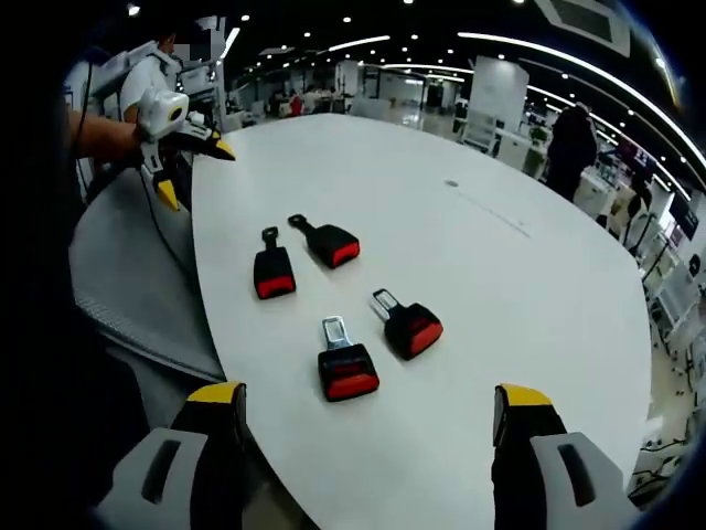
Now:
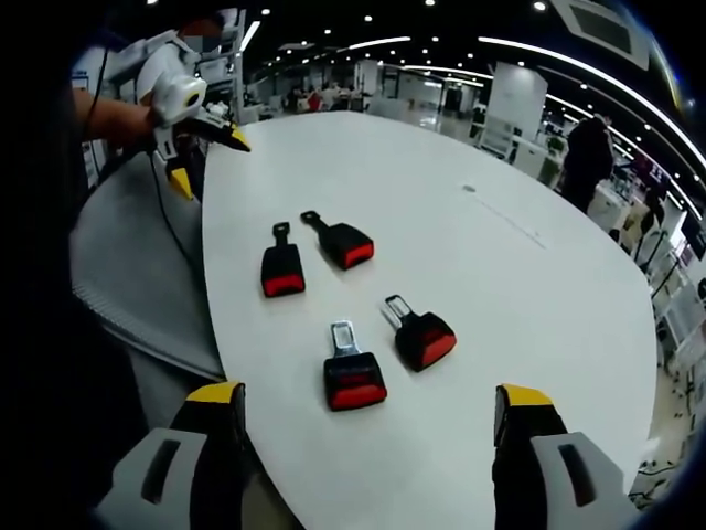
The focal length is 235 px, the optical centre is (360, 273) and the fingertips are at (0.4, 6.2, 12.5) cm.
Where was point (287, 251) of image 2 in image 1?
[277, 254]
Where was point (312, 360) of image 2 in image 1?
[307, 354]
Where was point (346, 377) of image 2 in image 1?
[340, 368]
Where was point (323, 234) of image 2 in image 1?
[311, 236]
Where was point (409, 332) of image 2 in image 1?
[397, 323]
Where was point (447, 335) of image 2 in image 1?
[433, 323]
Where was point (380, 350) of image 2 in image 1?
[370, 341]
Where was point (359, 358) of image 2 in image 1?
[350, 349]
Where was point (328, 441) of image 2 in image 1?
[325, 431]
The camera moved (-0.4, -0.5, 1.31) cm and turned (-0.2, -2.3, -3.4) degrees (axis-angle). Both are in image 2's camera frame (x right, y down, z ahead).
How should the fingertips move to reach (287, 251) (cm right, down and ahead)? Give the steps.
In image 1: (277, 254)
Lens distortion: small
Without the rotation = (277, 254) rotated by (0.2, 2.3, 3.4) degrees = (289, 249)
Parallax in x = 289 - 287 = 2 px, too small to triangulate
Depth by eye ~ 29.1 cm
Right of the camera ~ -9.4 cm
Down from the camera ~ -2.8 cm
From the fingertips = (right, down, depth) - fingertips = (-9.4, -2.8, 29.1) - (0.4, 6.2, 12.5) = (-9.8, -9.0, 16.6) cm
Between the fingers? no
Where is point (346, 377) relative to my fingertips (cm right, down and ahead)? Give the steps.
In image 1: (340, 368)
Lens distortion: too large to triangulate
Depth by eye ~ 18.5 cm
Right of the camera ~ -1.2 cm
Down from the camera ~ 8.8 cm
From the fingertips = (right, down, depth) - fingertips = (-1.2, 8.8, 18.5) - (0.4, 6.2, 12.5) = (-1.6, 2.6, 6.0) cm
Between the fingers? no
